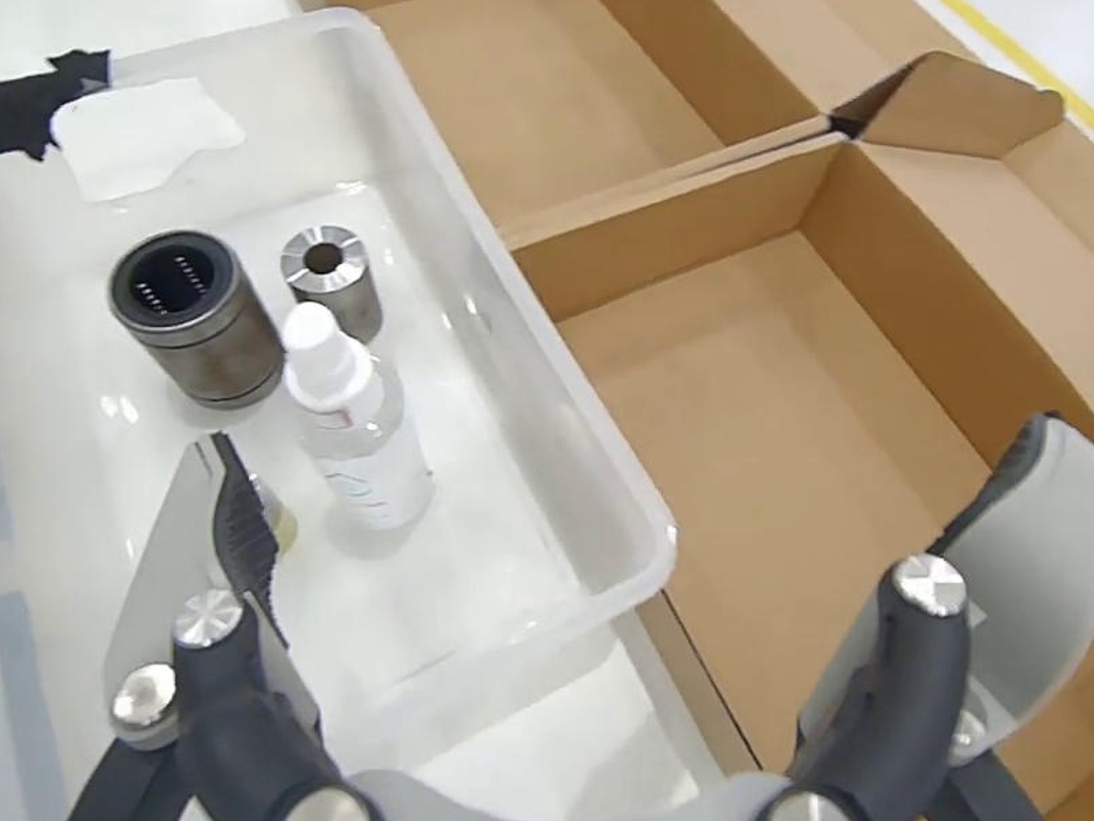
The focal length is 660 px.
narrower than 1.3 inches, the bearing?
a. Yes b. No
b. No
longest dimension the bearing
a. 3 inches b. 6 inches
a. 3 inches
